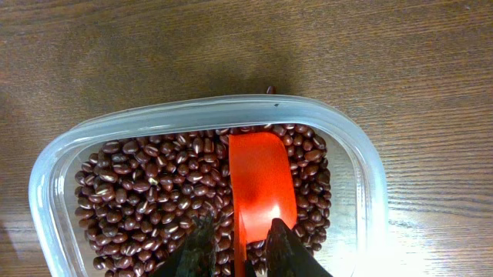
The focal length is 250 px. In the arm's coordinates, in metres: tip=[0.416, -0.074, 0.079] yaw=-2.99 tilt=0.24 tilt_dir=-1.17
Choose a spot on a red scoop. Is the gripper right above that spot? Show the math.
Red scoop: pixel (260, 181)
Where the gripper would land: (246, 209)
Offset right in the image ≈ 0.007 m
Offset up in the image ≈ 0.011 m
Image right, in the arm's axes = (cos(yaw), sin(yaw)) = (cos(-2.99), sin(-2.99)) = (-0.989, -0.151)
Image up, in the arm's axes = (-sin(yaw), cos(yaw)) = (0.151, -0.989)
Move = offset right × image right + offset up × image up = 0.007 × (-0.989, -0.151) + 0.011 × (0.151, -0.989) = (-0.005, -0.012) m
Target = tip + move = (0.416, -0.074) + (-0.005, -0.012) = (0.411, -0.086) m
Distance to move = √((-0.005)² + (-0.012)²) = 0.013 m
Lined up (within 0.02 m)? 0.013 < 0.02, so yes
